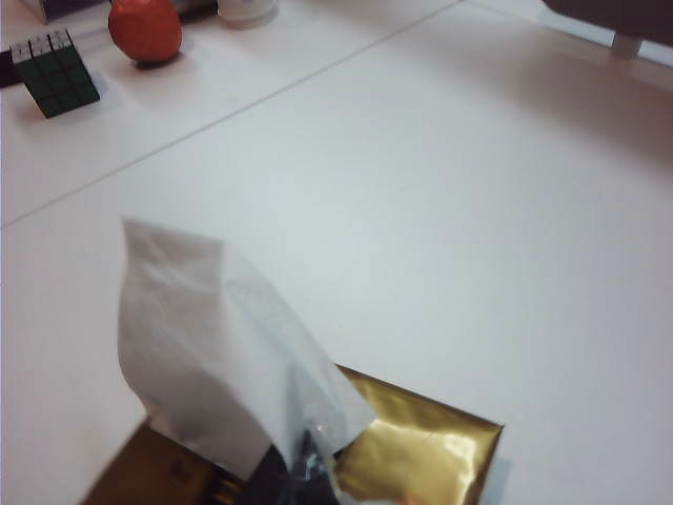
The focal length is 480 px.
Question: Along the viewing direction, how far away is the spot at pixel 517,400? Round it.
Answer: Approx. 0.24 m

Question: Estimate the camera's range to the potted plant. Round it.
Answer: Not in this picture

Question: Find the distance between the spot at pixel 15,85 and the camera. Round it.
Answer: Approx. 0.55 m

